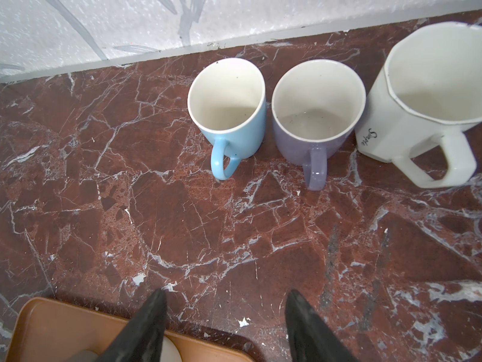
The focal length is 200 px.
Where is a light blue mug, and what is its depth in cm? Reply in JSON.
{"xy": [227, 100], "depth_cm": 26.6}
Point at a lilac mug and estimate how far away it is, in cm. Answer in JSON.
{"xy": [317, 103], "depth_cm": 26.1}
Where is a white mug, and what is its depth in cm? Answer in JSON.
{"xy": [448, 79], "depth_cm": 19.0}
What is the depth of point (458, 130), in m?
0.151
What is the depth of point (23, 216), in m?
0.385
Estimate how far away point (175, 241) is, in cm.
29.5
